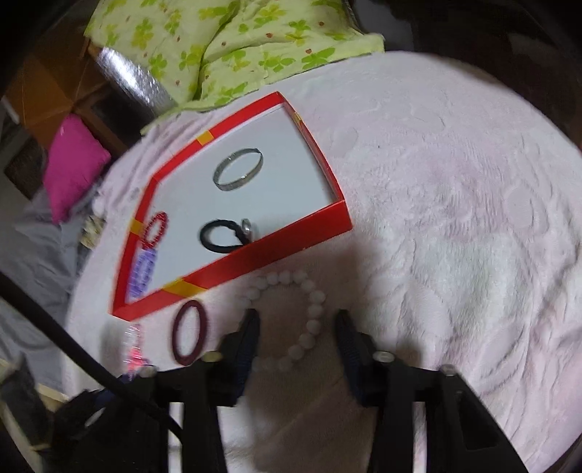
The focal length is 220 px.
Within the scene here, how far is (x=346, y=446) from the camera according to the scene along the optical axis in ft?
0.283

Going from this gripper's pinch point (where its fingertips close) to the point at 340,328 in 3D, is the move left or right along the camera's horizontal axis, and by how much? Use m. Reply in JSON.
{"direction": "right", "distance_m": 0.020}

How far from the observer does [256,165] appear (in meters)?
0.219

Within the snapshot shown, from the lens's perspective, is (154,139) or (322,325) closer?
(322,325)

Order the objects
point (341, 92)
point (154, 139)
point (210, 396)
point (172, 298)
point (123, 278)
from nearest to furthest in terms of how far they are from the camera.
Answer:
point (210, 396)
point (172, 298)
point (123, 278)
point (341, 92)
point (154, 139)

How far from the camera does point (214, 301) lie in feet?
0.544

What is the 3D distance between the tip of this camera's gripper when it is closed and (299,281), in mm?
26

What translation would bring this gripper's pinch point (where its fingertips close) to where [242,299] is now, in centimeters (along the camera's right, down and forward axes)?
(-3.9, -0.6, 2.7)

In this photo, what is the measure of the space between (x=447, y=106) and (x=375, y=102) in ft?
0.311

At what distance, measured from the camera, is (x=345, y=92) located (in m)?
0.264

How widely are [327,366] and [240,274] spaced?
0.092 m

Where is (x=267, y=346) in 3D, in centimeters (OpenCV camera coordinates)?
(-1.7, 5.6, 13.3)

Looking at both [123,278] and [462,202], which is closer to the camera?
[462,202]

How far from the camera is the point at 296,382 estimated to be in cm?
11.5

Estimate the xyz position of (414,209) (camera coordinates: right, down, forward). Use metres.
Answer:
(0.085, -0.033, 0.140)

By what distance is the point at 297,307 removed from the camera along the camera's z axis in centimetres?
13.8

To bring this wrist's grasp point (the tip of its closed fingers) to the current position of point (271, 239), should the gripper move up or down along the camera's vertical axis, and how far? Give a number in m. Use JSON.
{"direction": "up", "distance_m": 0.047}

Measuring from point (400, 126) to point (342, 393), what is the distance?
0.786ft

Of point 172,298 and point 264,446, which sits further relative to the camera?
point 172,298

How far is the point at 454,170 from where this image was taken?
0.140 metres

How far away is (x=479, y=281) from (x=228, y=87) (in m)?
0.732

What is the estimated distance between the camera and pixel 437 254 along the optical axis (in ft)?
0.391

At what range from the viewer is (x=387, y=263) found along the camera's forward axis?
12.9 cm

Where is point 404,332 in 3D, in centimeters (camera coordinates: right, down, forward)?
(5.9, 4.1, 10.6)

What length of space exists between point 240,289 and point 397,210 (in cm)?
12.7

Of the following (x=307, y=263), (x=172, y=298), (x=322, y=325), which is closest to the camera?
(x=322, y=325)

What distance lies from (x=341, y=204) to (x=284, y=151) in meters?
0.129
